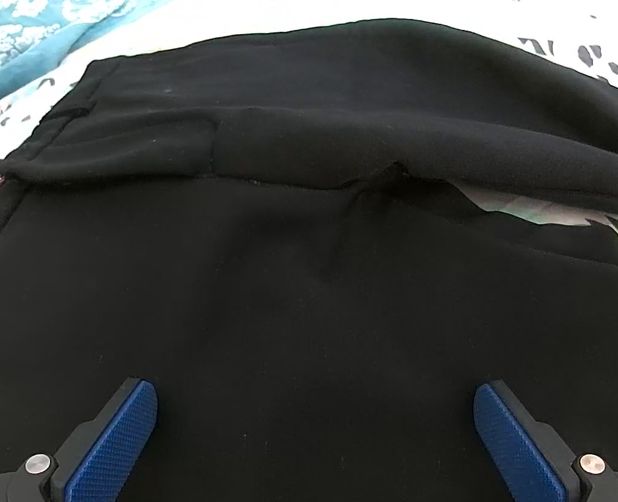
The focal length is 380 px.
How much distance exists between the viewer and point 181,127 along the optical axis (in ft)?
0.524

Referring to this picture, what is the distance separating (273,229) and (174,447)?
76mm

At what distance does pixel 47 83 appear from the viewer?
11.81 inches

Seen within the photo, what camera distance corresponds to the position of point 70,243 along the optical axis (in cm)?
13.3

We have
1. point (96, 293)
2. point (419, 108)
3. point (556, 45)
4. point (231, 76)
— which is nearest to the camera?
point (96, 293)

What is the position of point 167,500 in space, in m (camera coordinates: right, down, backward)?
(-0.040, 0.069, -0.084)

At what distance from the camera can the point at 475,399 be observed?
0.094 m

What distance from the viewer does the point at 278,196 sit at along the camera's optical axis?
13.5 centimetres

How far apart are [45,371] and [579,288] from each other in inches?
7.35

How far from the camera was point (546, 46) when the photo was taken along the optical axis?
0.981ft

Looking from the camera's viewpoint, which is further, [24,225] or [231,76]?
[231,76]

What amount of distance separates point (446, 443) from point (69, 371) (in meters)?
0.119

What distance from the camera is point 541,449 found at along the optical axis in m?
0.063

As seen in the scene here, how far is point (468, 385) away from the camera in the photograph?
0.098m

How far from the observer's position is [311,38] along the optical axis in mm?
237

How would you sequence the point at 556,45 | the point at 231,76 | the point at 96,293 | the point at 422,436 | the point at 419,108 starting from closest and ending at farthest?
the point at 422,436
the point at 96,293
the point at 419,108
the point at 231,76
the point at 556,45

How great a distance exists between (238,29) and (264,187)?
26.6 centimetres

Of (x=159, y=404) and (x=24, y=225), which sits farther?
(x=24, y=225)

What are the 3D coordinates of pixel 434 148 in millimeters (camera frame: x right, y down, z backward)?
(48, -40, -135)

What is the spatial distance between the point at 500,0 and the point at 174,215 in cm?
54.3

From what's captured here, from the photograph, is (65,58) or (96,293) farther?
(65,58)

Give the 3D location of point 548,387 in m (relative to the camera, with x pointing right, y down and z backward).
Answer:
(0.074, 0.041, -0.094)

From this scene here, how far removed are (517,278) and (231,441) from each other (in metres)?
0.103
